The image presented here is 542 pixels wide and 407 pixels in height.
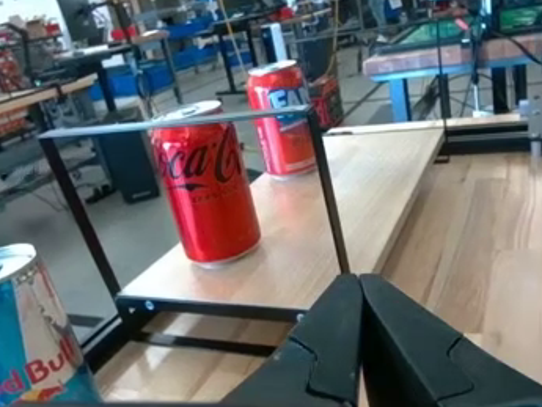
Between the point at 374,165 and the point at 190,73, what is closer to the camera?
the point at 374,165

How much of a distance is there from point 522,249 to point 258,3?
4.755 metres

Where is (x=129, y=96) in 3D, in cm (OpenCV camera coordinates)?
(-124.3, -94.8, 464.9)

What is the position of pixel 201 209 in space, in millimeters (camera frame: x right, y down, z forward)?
(-52, 5, 397)

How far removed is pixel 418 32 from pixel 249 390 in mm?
2150

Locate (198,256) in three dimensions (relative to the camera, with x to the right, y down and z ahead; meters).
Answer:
(-0.057, 0.043, 0.418)

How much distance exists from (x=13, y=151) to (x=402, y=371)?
3585mm

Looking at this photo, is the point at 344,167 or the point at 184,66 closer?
the point at 344,167

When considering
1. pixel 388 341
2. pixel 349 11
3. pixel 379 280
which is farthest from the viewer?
pixel 349 11

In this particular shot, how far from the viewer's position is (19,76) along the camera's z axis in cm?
349.2

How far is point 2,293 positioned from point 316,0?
4.750 meters

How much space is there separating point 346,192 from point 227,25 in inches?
181.00

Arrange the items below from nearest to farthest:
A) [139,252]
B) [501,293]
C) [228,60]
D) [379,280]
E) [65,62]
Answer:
[379,280] < [501,293] < [139,252] < [65,62] < [228,60]

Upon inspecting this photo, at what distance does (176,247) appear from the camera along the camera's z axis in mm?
468

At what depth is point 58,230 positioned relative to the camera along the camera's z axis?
3270 millimetres

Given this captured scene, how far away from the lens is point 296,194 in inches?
20.99

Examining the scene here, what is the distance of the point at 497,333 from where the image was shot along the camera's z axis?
1.092ft

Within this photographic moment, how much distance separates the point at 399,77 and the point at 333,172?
1287 millimetres

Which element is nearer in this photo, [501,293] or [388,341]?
[388,341]

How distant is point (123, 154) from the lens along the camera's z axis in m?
3.562

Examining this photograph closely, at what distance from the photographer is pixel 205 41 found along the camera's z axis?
16.433 ft

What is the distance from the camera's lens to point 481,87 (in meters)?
1.945

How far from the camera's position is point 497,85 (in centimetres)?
189.5
